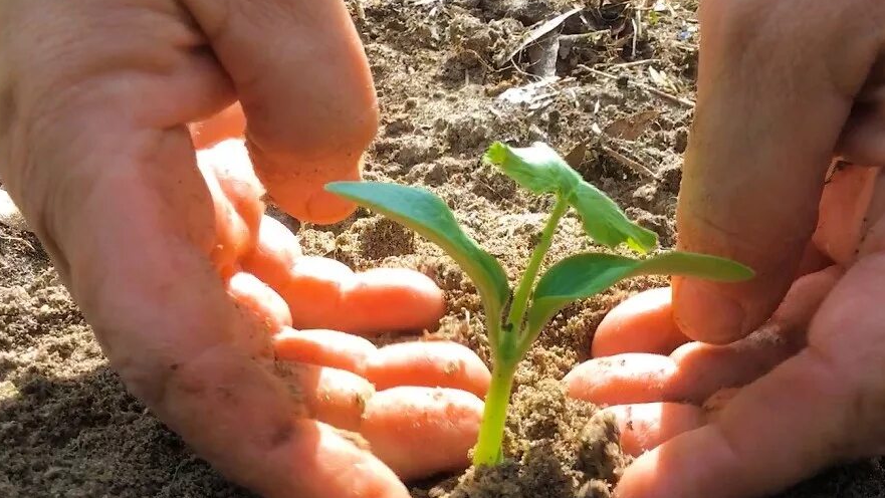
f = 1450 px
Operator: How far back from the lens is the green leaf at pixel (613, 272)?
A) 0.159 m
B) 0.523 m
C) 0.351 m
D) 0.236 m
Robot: D) 0.236 m
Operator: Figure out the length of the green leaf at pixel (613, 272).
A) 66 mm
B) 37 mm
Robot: B) 37 mm
